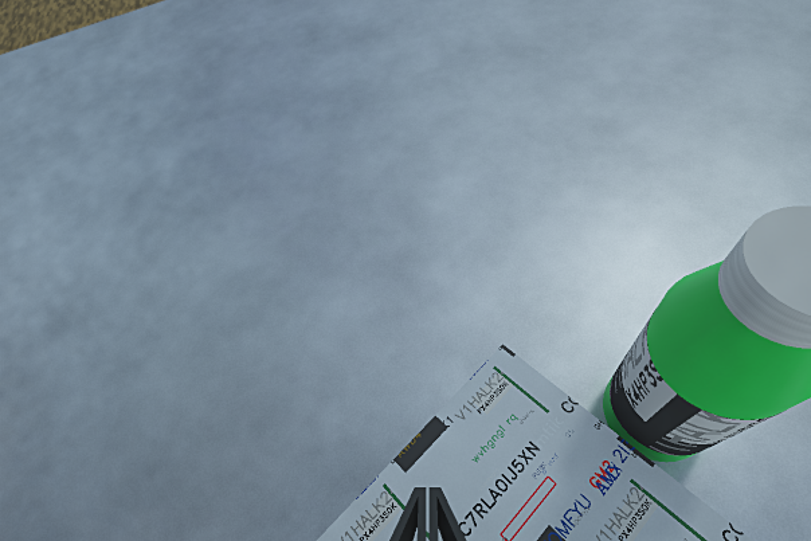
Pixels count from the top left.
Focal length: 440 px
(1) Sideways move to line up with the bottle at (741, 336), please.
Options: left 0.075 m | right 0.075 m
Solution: right 0.075 m
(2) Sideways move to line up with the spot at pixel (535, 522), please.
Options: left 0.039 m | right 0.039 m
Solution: right 0.039 m
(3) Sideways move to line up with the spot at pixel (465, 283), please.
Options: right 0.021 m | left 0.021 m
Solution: right 0.021 m
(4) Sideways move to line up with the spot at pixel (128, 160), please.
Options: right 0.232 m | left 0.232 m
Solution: left 0.232 m
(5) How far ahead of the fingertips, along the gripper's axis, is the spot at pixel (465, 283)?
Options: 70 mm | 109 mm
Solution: 109 mm
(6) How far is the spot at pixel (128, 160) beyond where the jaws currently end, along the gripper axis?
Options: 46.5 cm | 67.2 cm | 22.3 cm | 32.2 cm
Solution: 22.3 cm
